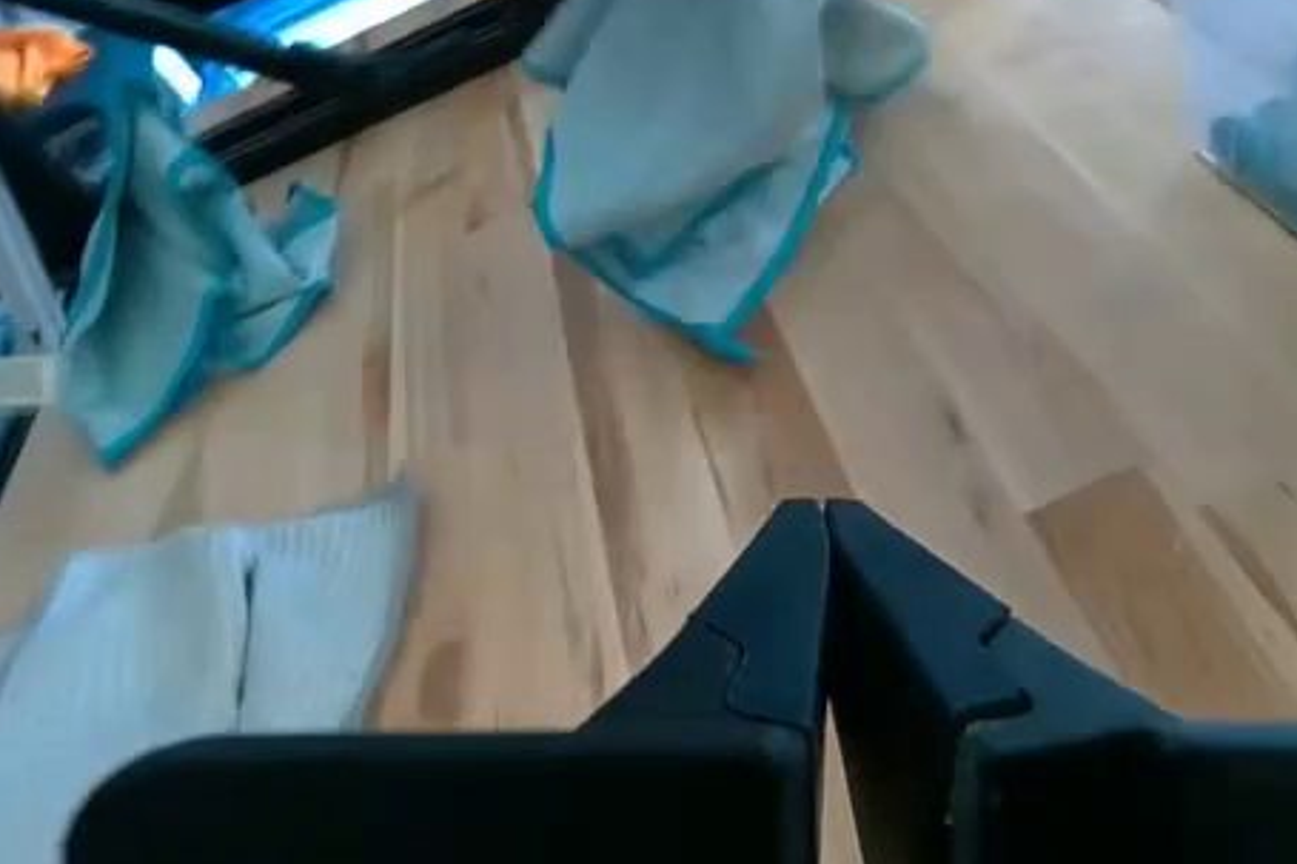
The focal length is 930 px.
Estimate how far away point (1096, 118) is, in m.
0.392
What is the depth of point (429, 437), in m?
0.397
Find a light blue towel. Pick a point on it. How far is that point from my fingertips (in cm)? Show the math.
Where the fingertips would meet: at (832, 539), depth ≈ 10.9 cm
Light blue towel: at (203, 283), depth ≈ 47.2 cm
Forward = object depth - fingertip depth = 47.2 - 10.9 = 36.3 cm
Right of the fingertips ≈ -28.8 cm
Down from the fingertips ≈ -6.9 cm
Straight-line distance = √(forward² + right² + down²) = √(36.3² + (-28.8)² + (-6.9)²) = 46.8 cm
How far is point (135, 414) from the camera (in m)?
0.465
